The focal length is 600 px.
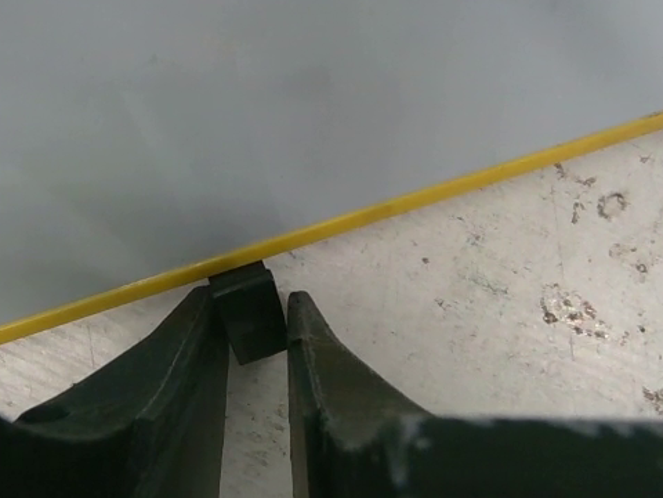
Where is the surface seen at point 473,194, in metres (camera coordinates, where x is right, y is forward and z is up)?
(0.038, 0.165, 0.015)

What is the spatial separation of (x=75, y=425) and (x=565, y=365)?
0.14 meters

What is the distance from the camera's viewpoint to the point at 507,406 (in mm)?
168

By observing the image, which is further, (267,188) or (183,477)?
(267,188)

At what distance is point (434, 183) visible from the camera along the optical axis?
16.3cm

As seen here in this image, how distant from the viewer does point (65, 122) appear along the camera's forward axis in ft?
0.48

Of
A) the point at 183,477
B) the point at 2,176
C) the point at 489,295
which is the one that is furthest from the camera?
the point at 489,295

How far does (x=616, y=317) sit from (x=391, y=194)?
73 millimetres

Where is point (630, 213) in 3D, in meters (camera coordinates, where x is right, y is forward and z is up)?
(0.083, 0.175, 0.010)

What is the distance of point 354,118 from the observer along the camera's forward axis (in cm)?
15.9

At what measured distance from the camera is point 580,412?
172 millimetres

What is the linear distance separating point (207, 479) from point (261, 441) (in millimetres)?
56

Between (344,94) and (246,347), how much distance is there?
0.07 meters

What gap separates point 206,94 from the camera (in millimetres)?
151

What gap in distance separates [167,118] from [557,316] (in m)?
0.12

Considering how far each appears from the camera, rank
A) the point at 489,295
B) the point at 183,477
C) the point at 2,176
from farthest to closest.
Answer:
the point at 489,295, the point at 2,176, the point at 183,477

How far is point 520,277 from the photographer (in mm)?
168

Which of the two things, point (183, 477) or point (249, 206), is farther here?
point (249, 206)

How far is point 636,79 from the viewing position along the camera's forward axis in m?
0.17

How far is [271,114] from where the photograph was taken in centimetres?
15.5

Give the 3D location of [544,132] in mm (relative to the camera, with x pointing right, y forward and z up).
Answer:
(58, 168, 32)

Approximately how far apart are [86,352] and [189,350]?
2.35 inches

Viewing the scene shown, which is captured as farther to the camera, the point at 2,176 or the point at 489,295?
the point at 489,295
